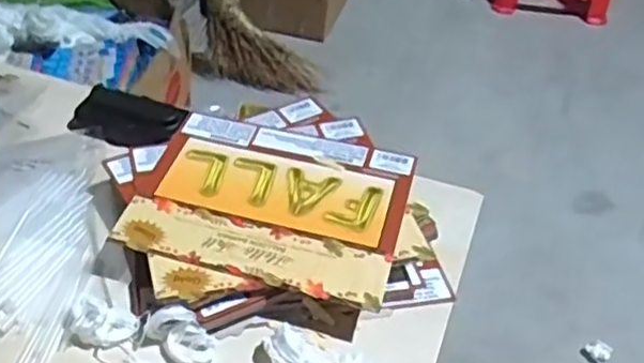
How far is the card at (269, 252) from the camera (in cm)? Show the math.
Endpoints: (117, 221), (386, 286)
True size ≈ 19.2 cm
Size in pixels = sqrt((386 - 117)^2 + (286 - 221)^2) = 277 px
Focal length ≈ 700 px
Depth = focal length * true size / size in pixels = 700 * 19.2 / 277 = 48.5 cm
